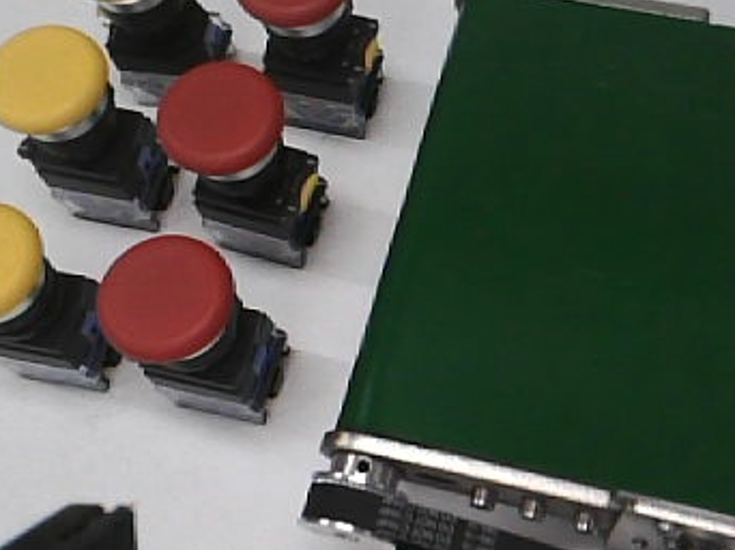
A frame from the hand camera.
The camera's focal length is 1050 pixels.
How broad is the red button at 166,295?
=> 1.5 in.
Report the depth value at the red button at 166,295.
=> 11.6 in.
